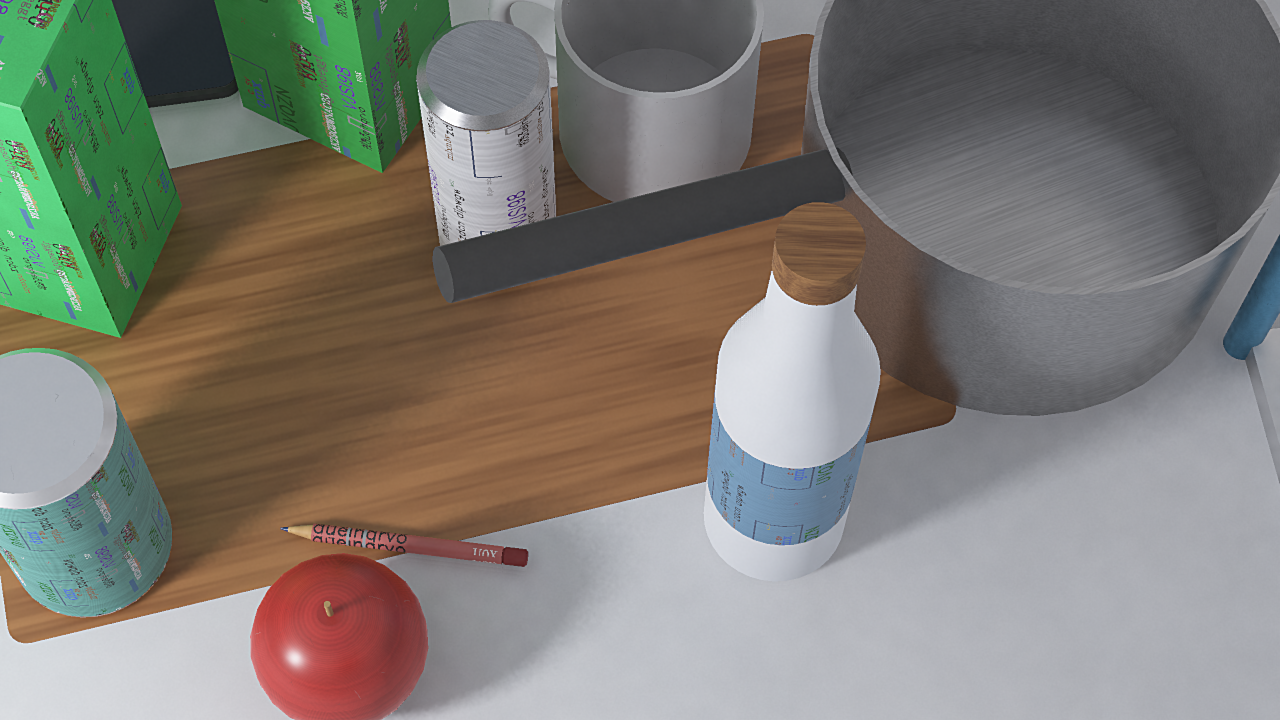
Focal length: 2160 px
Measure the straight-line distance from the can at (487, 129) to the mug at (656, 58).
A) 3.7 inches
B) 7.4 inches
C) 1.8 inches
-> B
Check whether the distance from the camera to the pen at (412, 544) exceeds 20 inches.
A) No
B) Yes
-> B
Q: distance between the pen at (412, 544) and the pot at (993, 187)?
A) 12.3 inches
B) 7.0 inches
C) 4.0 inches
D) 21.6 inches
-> A
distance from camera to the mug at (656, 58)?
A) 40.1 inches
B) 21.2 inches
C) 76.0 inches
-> A
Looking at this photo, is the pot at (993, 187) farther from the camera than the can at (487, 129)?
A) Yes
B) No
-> A
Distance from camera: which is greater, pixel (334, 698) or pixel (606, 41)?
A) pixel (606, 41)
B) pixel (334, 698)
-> A
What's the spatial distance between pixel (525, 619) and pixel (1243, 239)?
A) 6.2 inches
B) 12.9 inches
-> B
